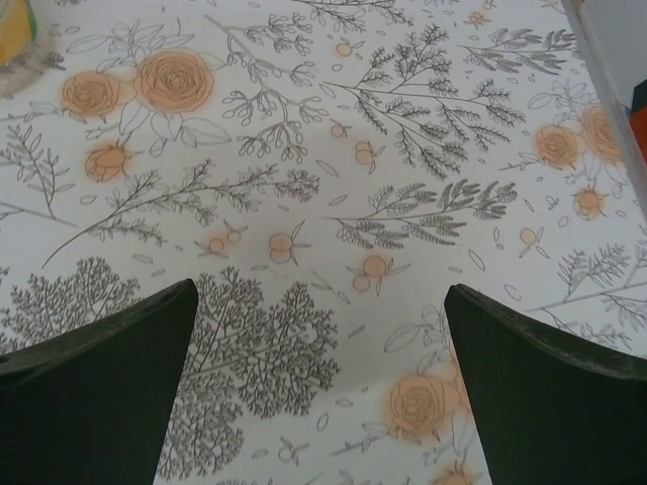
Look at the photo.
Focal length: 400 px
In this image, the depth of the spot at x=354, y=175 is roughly 21.1 centimeters.
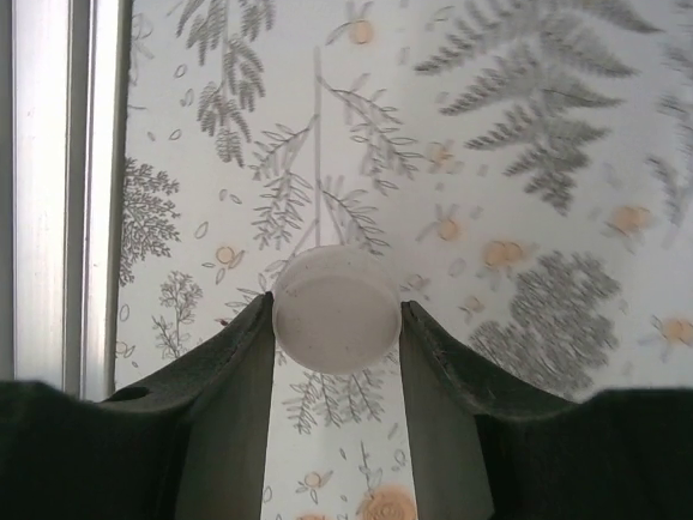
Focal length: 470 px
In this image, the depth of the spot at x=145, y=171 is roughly 19.2 centimeters.
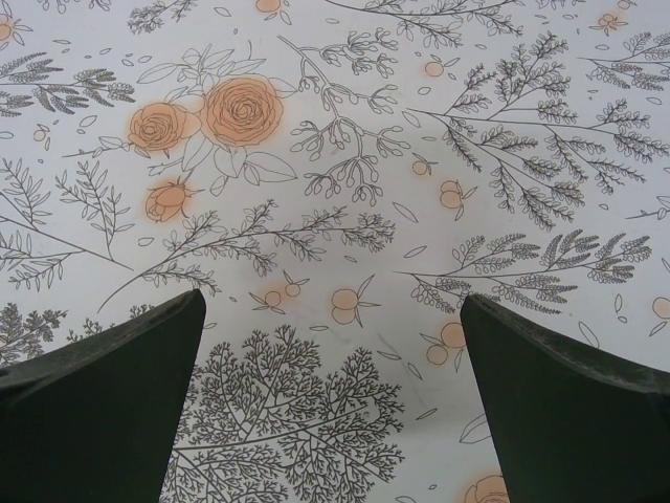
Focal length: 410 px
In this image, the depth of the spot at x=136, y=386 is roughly 10.0 centimeters.
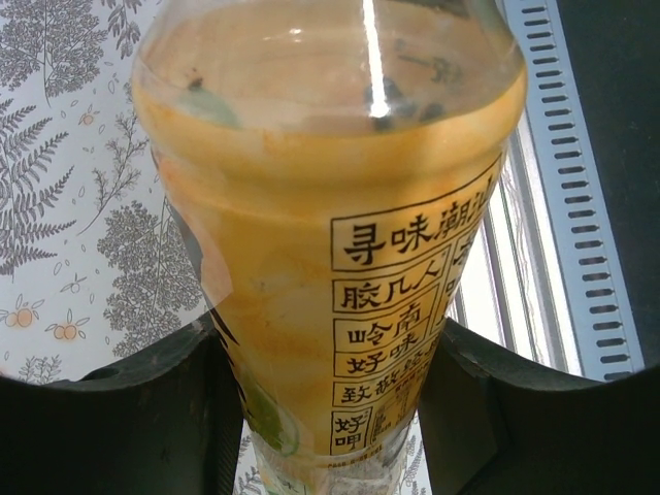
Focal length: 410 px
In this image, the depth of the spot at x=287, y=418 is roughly 9.1 centimeters.
